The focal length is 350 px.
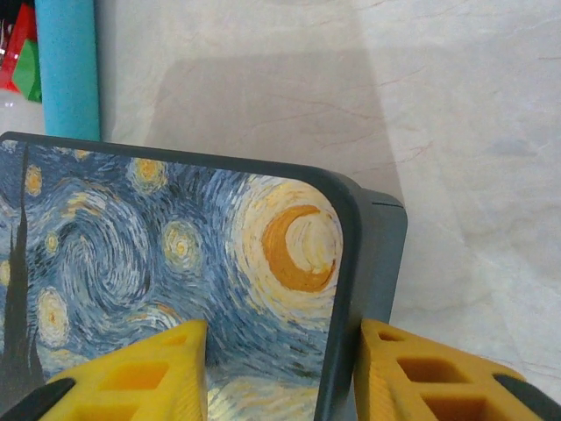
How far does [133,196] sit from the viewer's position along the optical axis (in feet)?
0.350

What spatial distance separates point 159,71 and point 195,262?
0.162 m

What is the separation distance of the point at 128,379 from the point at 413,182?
11.7cm

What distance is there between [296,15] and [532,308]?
156 millimetres

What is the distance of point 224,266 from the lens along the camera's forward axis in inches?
3.50

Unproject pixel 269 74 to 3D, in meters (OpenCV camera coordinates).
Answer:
(-0.003, -0.068, 0.171)

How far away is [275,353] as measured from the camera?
0.082 m

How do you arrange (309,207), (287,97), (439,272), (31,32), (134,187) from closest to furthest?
1. (309,207)
2. (134,187)
3. (439,272)
4. (287,97)
5. (31,32)

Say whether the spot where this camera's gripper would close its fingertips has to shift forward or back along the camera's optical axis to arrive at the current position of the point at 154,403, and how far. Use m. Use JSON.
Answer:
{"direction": "back", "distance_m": 0.036}

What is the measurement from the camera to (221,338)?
0.090 meters

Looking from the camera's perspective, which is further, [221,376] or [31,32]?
[31,32]

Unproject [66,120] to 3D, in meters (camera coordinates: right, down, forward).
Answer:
(-0.136, -0.059, 0.221)

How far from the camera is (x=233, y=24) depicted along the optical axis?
18.3 cm

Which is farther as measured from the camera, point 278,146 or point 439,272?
point 278,146

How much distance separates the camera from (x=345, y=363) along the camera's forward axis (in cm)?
8.0

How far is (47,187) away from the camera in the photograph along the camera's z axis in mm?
132

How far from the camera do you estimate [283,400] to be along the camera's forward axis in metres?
0.081

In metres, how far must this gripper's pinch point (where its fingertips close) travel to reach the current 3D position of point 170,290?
0.035

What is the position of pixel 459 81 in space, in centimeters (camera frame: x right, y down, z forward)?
(6.9, -4.9, 12.8)

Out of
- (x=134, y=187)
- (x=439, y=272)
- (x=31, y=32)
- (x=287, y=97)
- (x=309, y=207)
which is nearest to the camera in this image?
(x=309, y=207)

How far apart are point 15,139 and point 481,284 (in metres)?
0.196

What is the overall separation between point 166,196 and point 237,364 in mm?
50

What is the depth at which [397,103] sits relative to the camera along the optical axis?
140 millimetres

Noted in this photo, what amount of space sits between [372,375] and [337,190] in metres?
0.039

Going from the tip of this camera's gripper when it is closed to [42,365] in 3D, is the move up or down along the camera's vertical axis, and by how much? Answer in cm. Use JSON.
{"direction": "down", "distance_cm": 2.7}

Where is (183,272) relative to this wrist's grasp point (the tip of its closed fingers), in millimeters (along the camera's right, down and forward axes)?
(-27, -18, 4)

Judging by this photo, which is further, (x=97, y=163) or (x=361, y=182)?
(x=361, y=182)
